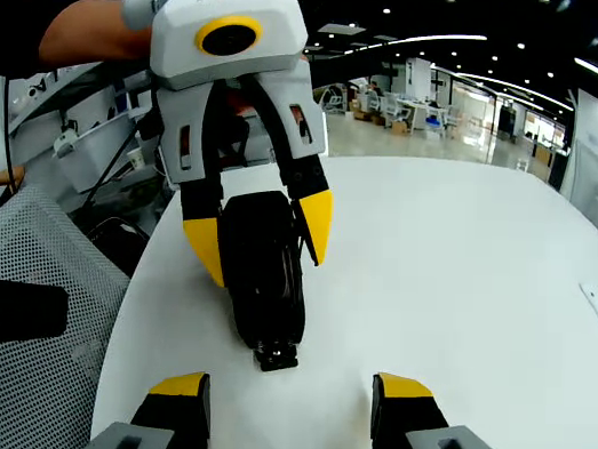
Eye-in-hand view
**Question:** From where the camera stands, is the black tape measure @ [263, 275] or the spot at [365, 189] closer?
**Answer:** the black tape measure @ [263, 275]

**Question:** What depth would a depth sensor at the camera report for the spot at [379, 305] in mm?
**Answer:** 175 millimeters

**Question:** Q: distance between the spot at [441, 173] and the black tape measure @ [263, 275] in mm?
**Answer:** 443 millimeters

